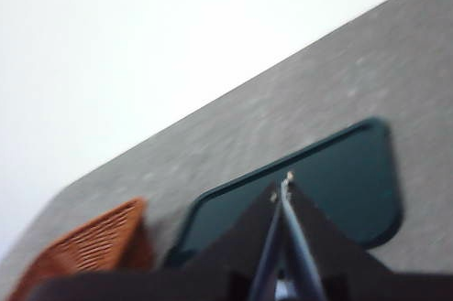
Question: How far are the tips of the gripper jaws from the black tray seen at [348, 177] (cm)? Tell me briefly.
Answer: It's 27 cm.

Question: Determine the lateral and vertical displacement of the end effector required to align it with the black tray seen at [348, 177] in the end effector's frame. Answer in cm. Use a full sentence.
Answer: It's 6 cm right and 12 cm down in the gripper's frame.

